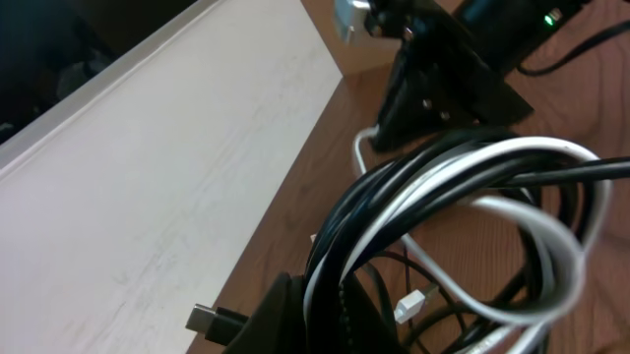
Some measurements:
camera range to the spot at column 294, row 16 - 0.830 m.
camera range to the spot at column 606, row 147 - 0.413 m.
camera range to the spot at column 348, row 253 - 0.081 m.
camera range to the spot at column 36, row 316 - 0.382 m.
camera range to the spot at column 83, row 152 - 0.434 m.
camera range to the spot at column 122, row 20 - 0.976 m.
